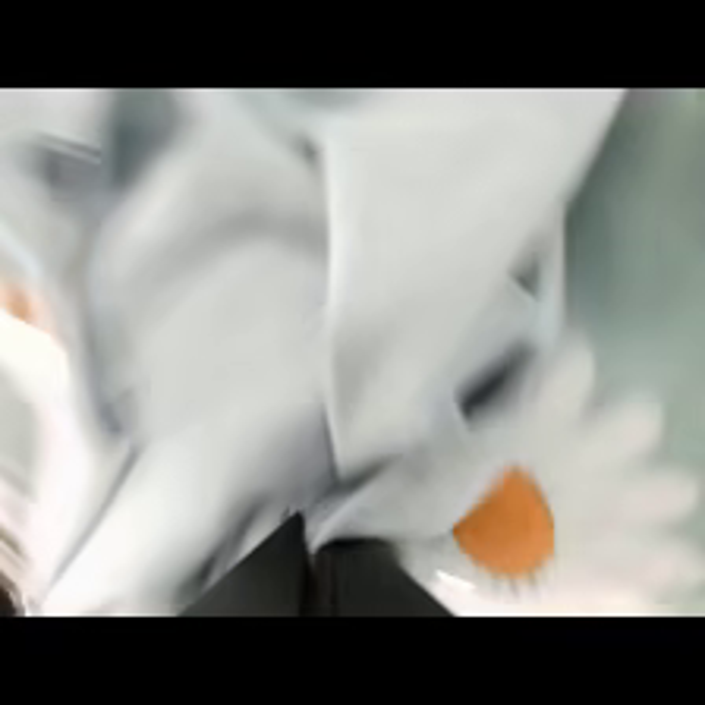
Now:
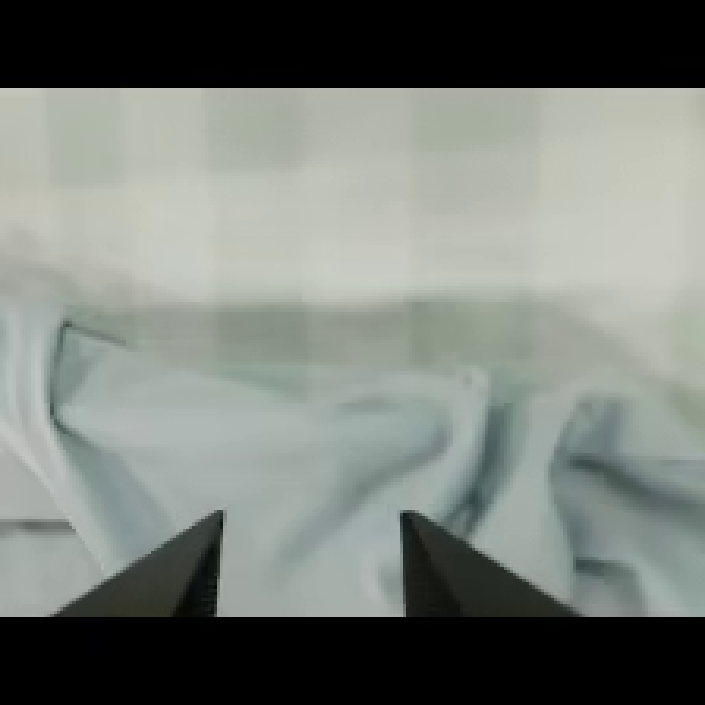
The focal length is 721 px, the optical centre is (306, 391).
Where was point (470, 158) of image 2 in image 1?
out of view
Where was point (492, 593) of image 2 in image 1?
on the gripper
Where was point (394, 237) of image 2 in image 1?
out of view
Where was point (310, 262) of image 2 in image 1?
out of view
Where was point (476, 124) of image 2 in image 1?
out of view
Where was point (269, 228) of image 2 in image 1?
out of view
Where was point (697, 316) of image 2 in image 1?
out of view
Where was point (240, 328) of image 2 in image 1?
out of view
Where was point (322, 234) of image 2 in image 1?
out of view
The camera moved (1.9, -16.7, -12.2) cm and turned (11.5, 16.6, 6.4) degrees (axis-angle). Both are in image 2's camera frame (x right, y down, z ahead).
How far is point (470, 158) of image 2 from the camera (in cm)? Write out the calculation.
Same point in image 1: out of view, so can't triangulate
Depth by eye ≈ 23.0 cm
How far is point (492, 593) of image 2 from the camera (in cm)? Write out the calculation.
Same point in image 1: it moves with the camera, so can't triangulate
Depth by eye ≈ 14.1 cm
